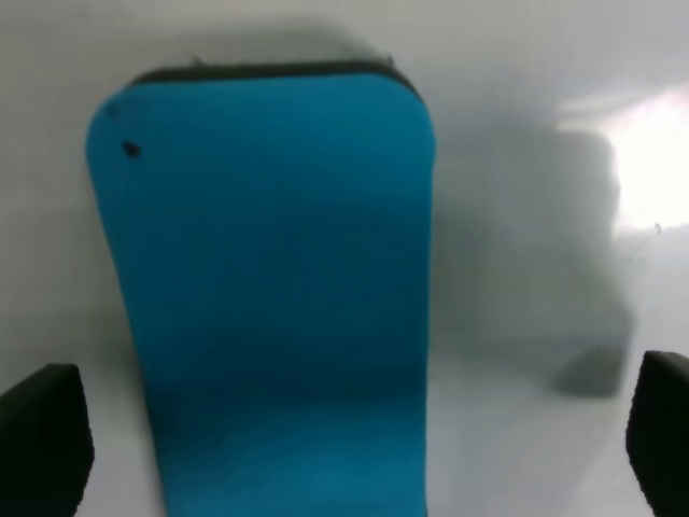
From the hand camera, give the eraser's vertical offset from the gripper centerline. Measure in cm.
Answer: 2.6cm up in the wrist view.
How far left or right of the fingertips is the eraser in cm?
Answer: Estimate: 1.7cm to the left.
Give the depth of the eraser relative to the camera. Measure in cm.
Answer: Estimated at 11.0cm.
